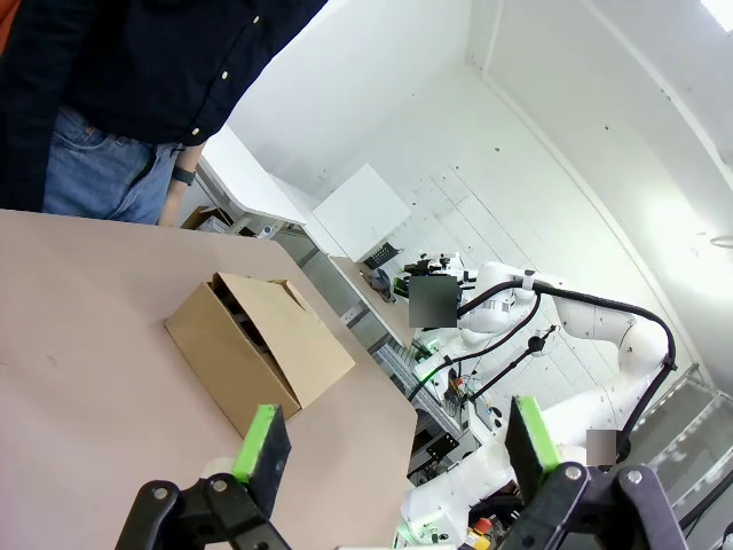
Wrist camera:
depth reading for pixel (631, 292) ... 310.1 cm.
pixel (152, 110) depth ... 48.6 cm.
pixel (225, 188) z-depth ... 106.4 cm.
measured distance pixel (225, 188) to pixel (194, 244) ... 44.9 cm.
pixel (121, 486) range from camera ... 26.0 cm.
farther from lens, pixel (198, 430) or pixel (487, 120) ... Pixel (487, 120).
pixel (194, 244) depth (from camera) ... 66.7 cm.
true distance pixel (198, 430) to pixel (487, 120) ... 336.9 cm.
